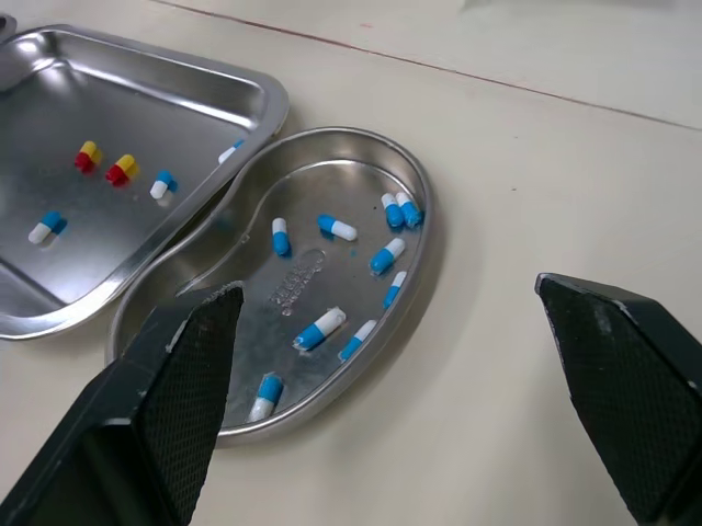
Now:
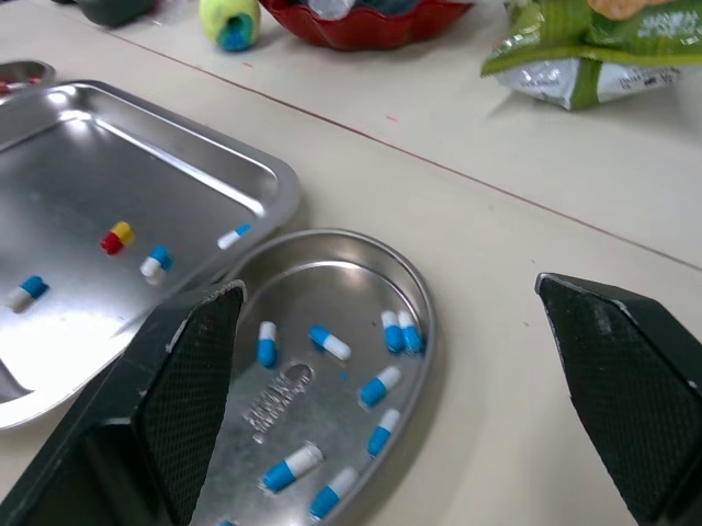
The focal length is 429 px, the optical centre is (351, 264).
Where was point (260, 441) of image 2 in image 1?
[288, 314]
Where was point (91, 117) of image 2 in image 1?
[66, 63]
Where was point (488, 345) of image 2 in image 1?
[481, 210]
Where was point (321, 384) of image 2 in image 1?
[334, 262]
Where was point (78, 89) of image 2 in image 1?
[45, 35]
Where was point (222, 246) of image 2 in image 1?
[221, 160]
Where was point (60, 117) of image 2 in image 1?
[34, 67]
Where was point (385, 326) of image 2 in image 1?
[385, 206]
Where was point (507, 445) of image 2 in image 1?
[505, 285]
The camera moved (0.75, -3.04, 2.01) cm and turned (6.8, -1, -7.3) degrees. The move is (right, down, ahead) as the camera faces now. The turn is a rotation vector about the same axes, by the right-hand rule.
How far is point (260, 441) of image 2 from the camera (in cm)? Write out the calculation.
In image 1: (288, 314)
Lens distortion: small
Corrected for the turn = (288, 314) rotated by (-6.8, 1, 7.3) degrees = (285, 358)
Parallax in y = 358 - 441 = -83 px
Pixels from centre = 358 - 264 = 94 px
Depth = (focal length · move down - pixels from centre · move ahead) / parallax = (429 · (-3.04) - 94 · 2.01) / (-83) = (-1304.16 - 188.94) / (-83) = -1493.1 / (-83) = 18.0 cm
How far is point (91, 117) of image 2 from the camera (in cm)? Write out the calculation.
In image 1: (66, 63)
Lens distortion: small
Corrected for the turn = (66, 63) rotated by (-6.8, 1, 7.3) degrees = (113, 92)
Parallax in y = 92 - 117 = -25 px
Pixels from centre = 92 - 264 = -172 px
Depth = (focal length · move down - pixels from centre · move ahead) / parallax = (429 · (-3.04) - (-172) · 2.01) / (-25) = (-1304.16 - (-345.72)) / (-25) = -958.44 / (-25) = 38.3 cm
